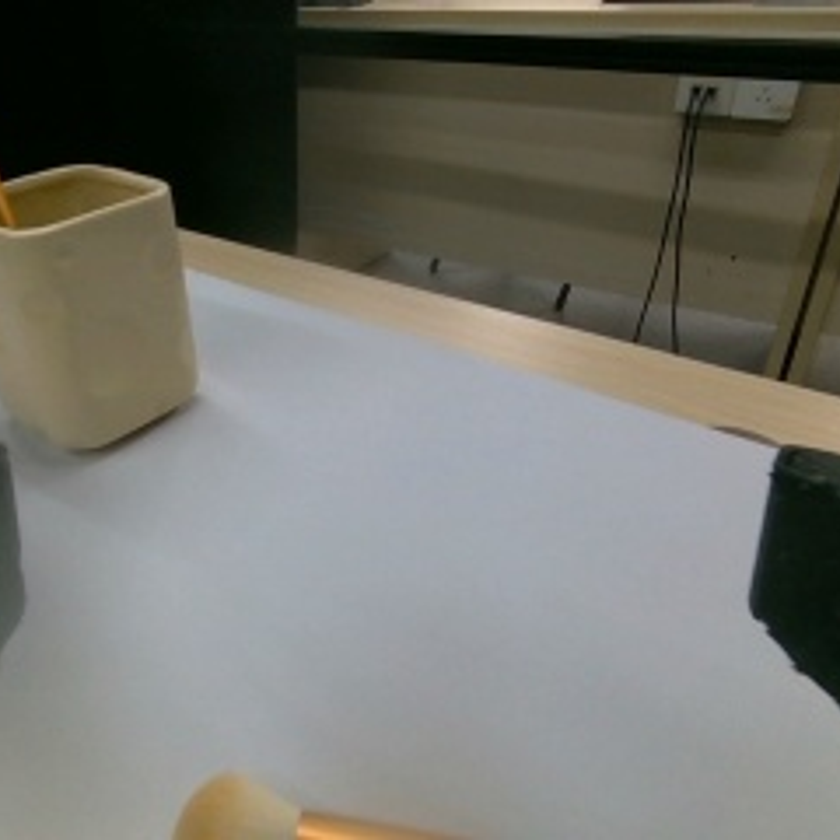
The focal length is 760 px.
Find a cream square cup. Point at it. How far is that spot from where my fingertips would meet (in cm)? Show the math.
Where the fingertips would meet: pixel (376, 463), depth ≈ 11.2 cm
Cream square cup: pixel (75, 274), depth ≈ 30.3 cm
Ahead = object depth − fingertip depth = 30.3 − 11.2 = 19.1 cm
Right of the fingertips ≈ -10.5 cm
Down from the fingertips ≈ -6.4 cm
Distance = √(ahead² + right² + down²) = √(19.1² + (-10.5)² + (-6.4)²) = 22.7 cm
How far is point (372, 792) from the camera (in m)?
0.205
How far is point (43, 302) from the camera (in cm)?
30.2
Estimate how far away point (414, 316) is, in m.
0.498
